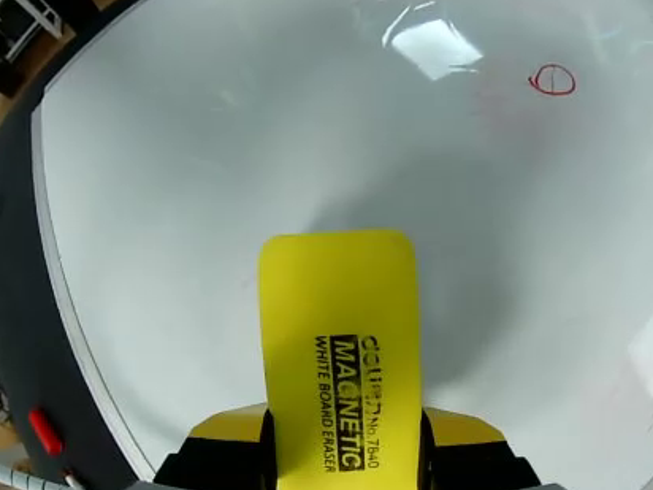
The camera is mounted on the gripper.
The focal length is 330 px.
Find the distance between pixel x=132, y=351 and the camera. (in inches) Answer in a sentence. Measured from the camera, pixel x=132, y=351 is 6.3 in away.
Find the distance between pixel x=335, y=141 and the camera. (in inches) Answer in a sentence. Measured from the camera, pixel x=335, y=141 is 6.5 in away.
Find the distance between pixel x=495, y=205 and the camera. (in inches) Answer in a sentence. Measured from the camera, pixel x=495, y=205 is 5.7 in away.
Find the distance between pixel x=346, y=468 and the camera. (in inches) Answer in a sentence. Measured from the camera, pixel x=346, y=468 is 3.2 in away.
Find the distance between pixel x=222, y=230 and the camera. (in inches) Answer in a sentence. Measured from the camera, pixel x=222, y=230 is 6.5 in away.
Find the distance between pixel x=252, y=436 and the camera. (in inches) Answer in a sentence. Measured from the camera, pixel x=252, y=436 is 3.0 in away.
